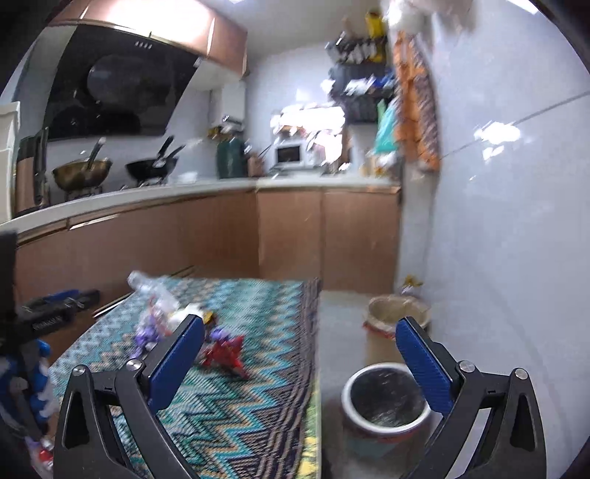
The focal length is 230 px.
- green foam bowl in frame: No.
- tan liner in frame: Yes.
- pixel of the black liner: 385,402
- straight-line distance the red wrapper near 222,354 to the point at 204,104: 74 in.
